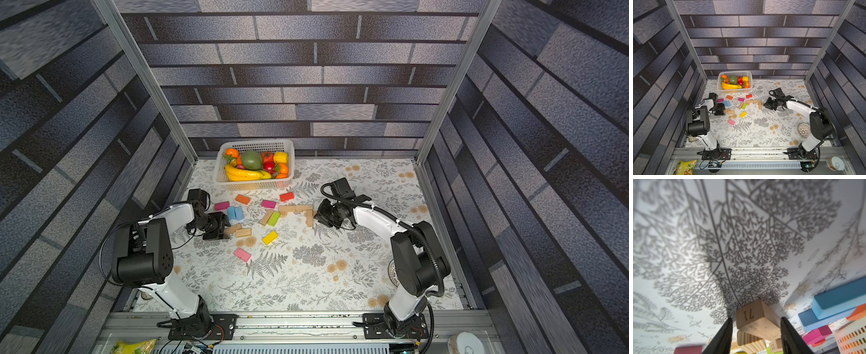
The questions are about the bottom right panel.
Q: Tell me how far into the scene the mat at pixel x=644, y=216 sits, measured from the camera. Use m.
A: 0.035 m
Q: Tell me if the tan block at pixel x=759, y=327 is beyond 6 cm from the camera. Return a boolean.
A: true
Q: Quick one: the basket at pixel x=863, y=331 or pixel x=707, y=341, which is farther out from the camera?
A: the basket at pixel x=863, y=331
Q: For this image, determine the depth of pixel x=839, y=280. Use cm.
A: 8.4 cm
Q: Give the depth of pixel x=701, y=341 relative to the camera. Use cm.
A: 11.8 cm
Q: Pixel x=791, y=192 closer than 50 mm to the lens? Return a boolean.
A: true
